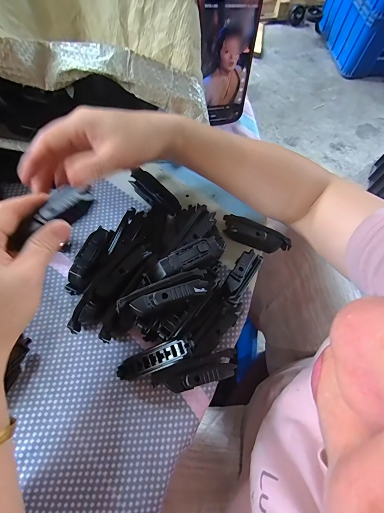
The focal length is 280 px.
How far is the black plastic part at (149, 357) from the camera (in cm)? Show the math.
Edge pixels: (117, 375), (189, 345)
Real size ≈ 7.0 cm
Size in pixels = √((189 − 117)² + (375 − 345)²) = 78 px
Distance = focal length × real size / size in pixels = 280 × 7.0 / 78 = 25.1 cm
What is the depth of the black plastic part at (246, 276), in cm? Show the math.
Edge pixels: (256, 253), (228, 299)
Real size ≈ 5.5 cm
Size in pixels = √((256 − 228)² + (299 − 253)²) = 54 px
Distance = focal length × real size / size in pixels = 280 × 5.5 / 54 = 28.5 cm
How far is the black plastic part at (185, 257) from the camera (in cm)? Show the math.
Edge pixels: (155, 267), (223, 248)
Real size ≈ 6.4 cm
Size in pixels = √((223 − 155)² + (267 − 248)²) = 71 px
Distance = focal length × real size / size in pixels = 280 × 6.4 / 71 = 25.2 cm
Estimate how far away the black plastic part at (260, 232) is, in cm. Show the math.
Edge pixels: (223, 219), (291, 246)
Real size ≈ 8.4 cm
Size in pixels = √((291 − 223)² + (246 − 219)²) = 73 px
Distance = focal length × real size / size in pixels = 280 × 8.4 / 73 = 32.2 cm
